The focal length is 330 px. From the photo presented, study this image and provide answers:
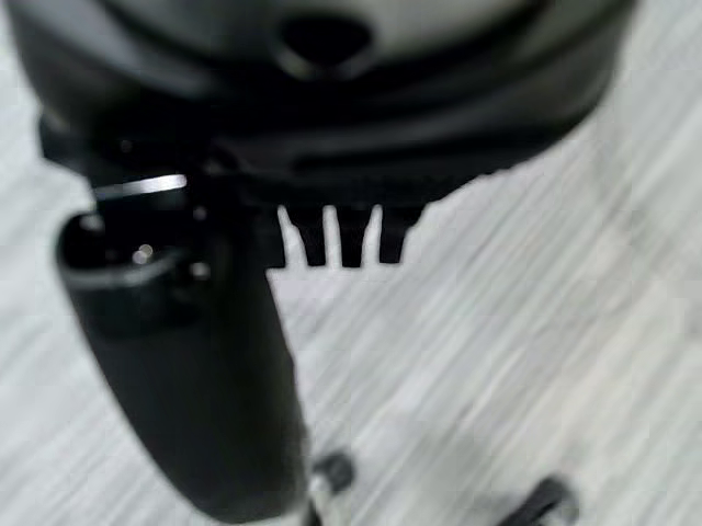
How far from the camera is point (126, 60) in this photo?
0.039 m

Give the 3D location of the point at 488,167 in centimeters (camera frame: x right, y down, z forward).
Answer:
(2.6, -2.0, 6.2)

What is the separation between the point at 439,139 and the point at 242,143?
0.104 ft

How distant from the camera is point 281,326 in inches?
2.44

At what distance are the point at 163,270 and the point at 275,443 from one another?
0.040 meters

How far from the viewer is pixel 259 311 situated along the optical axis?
0.166 feet

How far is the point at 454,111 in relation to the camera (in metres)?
0.052

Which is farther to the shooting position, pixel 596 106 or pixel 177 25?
pixel 596 106

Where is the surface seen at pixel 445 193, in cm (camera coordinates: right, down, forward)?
(2.2, -1.9, 7.6)

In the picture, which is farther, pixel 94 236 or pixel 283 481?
pixel 283 481

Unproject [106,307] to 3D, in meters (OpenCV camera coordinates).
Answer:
(-0.026, 0.003, 0.035)

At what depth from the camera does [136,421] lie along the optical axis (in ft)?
0.160

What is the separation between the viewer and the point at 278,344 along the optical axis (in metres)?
0.057

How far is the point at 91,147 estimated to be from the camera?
0.138 ft

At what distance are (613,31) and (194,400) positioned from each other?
0.107 metres

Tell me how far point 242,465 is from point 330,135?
0.058 m

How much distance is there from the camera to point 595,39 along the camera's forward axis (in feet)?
0.189

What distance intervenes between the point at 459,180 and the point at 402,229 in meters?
0.056

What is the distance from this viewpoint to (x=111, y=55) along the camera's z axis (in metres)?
0.039

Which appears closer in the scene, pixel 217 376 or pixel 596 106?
pixel 217 376
